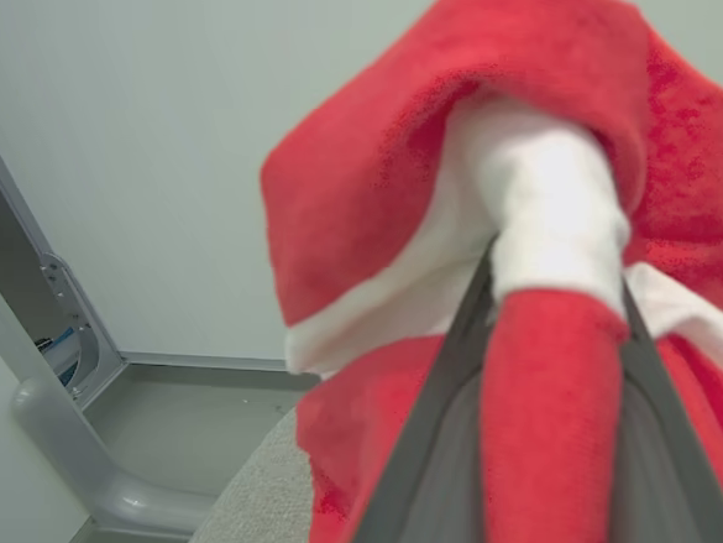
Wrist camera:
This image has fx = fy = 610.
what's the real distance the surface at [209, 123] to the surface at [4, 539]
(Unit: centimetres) Approximately 41.6 cm
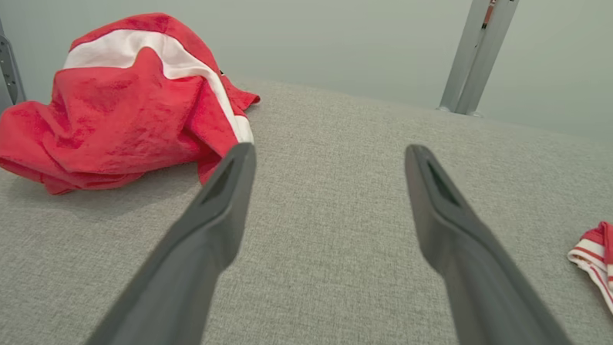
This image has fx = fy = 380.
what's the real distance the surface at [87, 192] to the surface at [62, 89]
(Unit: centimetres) Approximately 7.8 cm
